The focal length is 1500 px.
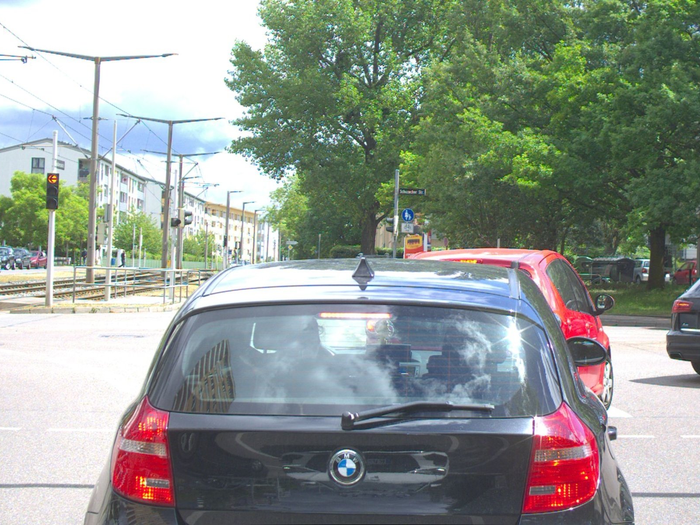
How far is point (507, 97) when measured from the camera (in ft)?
169

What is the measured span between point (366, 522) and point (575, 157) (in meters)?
40.1

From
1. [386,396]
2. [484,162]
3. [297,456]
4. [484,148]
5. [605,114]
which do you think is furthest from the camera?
[484,148]

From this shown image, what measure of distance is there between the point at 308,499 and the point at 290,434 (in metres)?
0.21

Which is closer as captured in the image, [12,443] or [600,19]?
[12,443]

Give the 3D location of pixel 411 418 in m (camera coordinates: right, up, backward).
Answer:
(0.17, -0.44, -4.25)

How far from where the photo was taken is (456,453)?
4.18 m

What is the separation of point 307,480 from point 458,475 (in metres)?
0.42

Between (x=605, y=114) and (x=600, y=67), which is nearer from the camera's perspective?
(x=605, y=114)

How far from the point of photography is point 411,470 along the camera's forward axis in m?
4.06

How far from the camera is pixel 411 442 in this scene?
425 centimetres

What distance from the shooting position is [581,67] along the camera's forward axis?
151 feet

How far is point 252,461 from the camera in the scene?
13.8 ft

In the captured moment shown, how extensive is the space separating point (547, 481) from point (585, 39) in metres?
44.3

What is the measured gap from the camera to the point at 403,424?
4086mm

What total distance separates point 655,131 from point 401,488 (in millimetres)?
35441

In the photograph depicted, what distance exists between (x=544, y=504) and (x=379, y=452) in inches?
18.7

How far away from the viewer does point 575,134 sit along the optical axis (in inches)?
1814

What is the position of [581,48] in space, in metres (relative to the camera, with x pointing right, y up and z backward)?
(7.14, 6.57, -46.19)

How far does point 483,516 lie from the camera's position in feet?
13.5

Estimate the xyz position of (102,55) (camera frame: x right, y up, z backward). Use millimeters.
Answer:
(-10417, 8639, -63162)

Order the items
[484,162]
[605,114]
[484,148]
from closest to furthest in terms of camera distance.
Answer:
[605,114] → [484,162] → [484,148]

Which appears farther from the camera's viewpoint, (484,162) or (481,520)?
(484,162)
